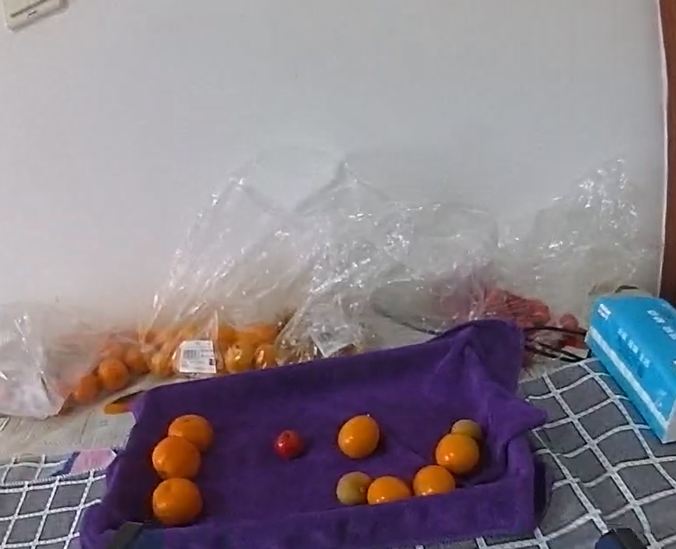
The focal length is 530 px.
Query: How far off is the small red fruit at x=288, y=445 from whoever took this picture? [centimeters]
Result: about 43.2 centimeters
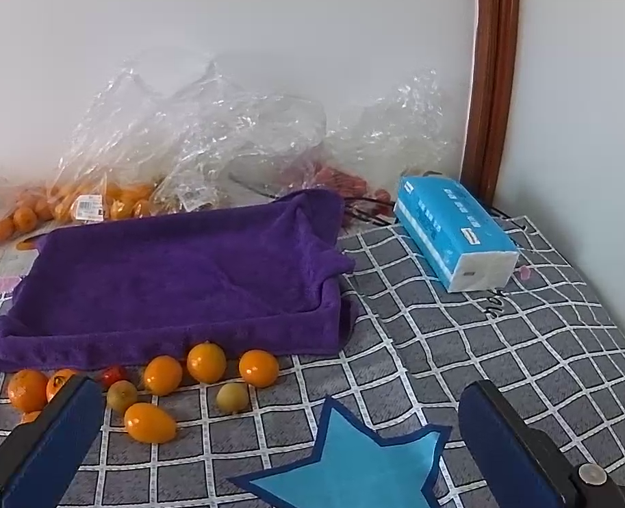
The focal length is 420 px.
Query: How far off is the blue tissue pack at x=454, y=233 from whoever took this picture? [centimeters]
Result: about 42.9 centimeters
